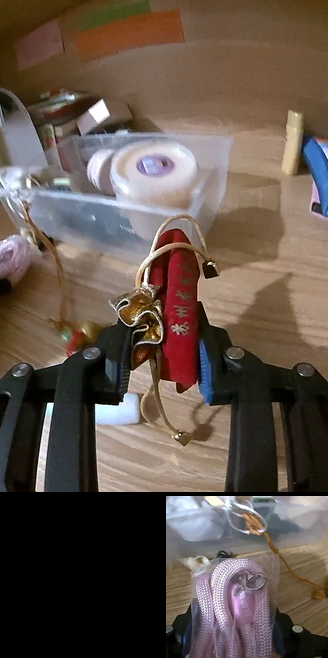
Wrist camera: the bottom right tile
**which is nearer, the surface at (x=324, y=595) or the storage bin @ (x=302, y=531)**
surface at (x=324, y=595)

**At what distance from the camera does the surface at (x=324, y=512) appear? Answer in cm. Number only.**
16.7

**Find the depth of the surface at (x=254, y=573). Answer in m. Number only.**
0.112

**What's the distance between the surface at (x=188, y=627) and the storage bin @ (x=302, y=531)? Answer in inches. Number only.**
7.4

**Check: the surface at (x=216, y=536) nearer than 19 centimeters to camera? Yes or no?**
Yes

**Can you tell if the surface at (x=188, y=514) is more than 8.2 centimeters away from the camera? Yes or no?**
Yes

